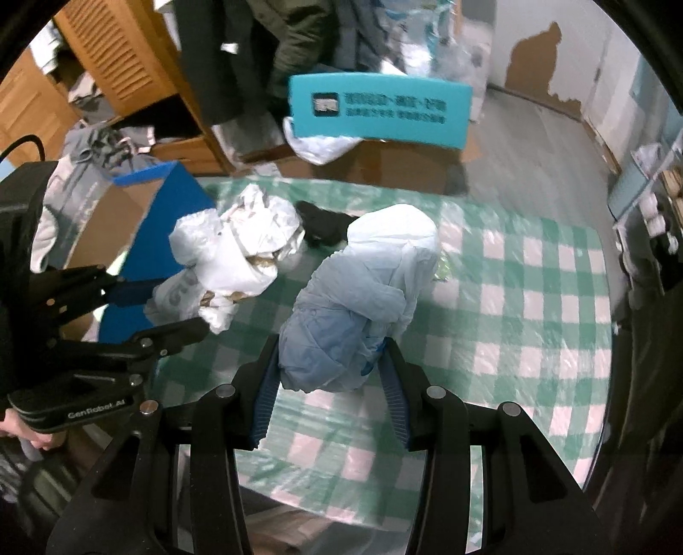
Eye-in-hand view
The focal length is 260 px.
[request] Report the depth value at point column 387, row 440. (in cm) Round it.
[reply] about 23 centimeters
[request] What's the camera depth reading for point column 262, row 94? (in cm) Round it.
[reply] about 48 centimeters
[request] Order point column 362, row 172 and point column 113, row 347 by distance to the camera: which is closest?
[reply] point column 113, row 347
